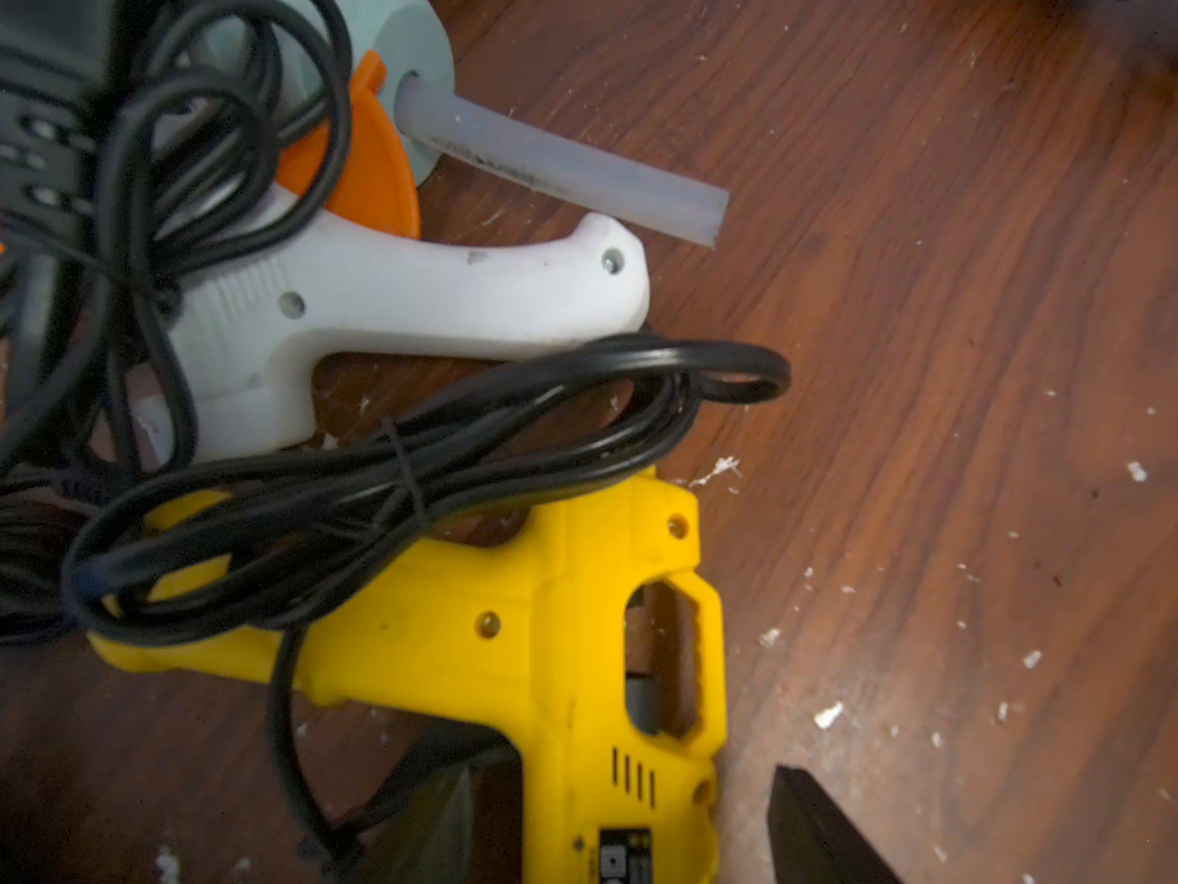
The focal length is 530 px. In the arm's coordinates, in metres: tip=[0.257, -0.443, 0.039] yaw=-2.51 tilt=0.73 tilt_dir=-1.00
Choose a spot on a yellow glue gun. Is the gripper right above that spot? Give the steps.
Yellow glue gun: pixel (480, 633)
Going straight down, the gripper lands at: (610, 778)
Offset right in the image ≈ -0.022 m
Offset up in the image ≈ 0.024 m
Image right, in the arm's axes = (cos(yaw), sin(yaw)) = (cos(-2.51), sin(-2.51)) = (-0.807, -0.590)
Image up, in the arm's axes = (-sin(yaw), cos(yaw)) = (0.590, -0.807)
Move = offset right * image right + offset up * image up = -0.022 * (-0.807, -0.590) + 0.024 * (0.590, -0.807) = (0.032, -0.006) m
New position = tip + move = (0.257, -0.443) + (0.032, -0.006) = (0.289, -0.449) m
Distance to move = sqrt(0.032^2 + (-0.006)^2) = 0.033 m
Lined up (within 0.02 m)? 0.033 >= 0.02, so no
